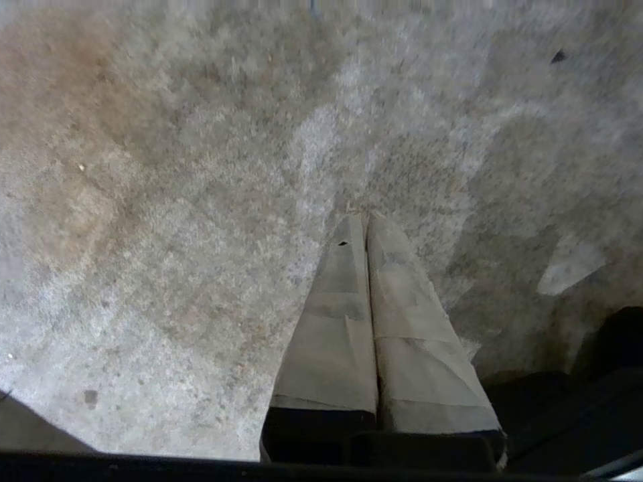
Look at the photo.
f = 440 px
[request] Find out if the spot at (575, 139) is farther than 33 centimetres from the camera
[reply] yep
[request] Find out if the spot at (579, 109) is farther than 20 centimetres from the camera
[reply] yep
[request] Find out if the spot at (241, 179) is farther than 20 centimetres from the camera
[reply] yep
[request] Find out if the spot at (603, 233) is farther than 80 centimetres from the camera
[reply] nope
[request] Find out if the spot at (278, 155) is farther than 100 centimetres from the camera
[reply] nope
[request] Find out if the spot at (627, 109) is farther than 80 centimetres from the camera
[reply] nope
